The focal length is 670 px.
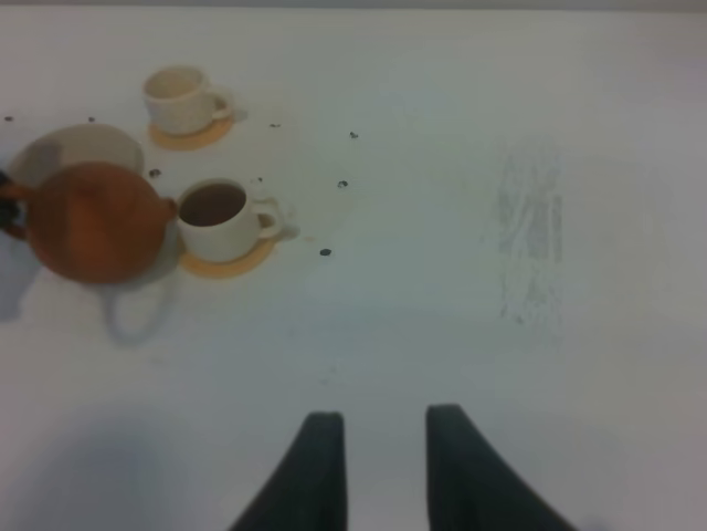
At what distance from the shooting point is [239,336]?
1.435 feet

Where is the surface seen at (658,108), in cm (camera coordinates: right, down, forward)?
(24.7, -12.9, 55.5)

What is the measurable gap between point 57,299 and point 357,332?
0.213 meters

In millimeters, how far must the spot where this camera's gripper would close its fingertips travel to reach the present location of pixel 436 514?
18

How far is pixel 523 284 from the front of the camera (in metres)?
0.446

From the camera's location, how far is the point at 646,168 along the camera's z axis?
0.510 m

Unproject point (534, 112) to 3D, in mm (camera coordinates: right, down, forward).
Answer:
(149, -130, 567)

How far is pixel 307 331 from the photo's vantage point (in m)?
0.435

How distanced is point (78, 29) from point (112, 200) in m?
0.411

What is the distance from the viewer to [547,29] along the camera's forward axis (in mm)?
649

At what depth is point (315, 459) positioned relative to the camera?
0.315 ft

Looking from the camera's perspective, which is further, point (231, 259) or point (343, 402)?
point (231, 259)

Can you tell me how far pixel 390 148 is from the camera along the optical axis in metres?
0.552

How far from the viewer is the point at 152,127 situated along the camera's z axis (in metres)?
0.585

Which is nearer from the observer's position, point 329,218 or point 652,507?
point 652,507

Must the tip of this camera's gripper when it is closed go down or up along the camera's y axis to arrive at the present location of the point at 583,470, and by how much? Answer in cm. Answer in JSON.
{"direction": "down", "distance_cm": 7.8}

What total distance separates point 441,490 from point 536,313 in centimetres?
34.5

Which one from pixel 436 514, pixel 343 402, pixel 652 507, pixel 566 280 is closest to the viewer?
pixel 436 514

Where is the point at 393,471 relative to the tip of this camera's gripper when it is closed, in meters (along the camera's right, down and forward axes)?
(0.018, 0.081, 0.247)

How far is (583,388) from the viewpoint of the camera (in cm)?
39.2

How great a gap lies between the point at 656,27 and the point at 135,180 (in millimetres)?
500

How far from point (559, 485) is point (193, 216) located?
289 mm

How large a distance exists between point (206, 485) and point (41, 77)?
0.481 meters

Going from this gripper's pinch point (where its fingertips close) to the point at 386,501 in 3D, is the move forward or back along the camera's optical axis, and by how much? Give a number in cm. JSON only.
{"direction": "forward", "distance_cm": 23.7}

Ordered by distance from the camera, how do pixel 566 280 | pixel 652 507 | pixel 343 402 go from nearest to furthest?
pixel 652 507 < pixel 343 402 < pixel 566 280

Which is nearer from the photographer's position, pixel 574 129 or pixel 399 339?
pixel 399 339

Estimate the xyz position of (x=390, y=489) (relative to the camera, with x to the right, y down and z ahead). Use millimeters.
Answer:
(18, 119, 362)
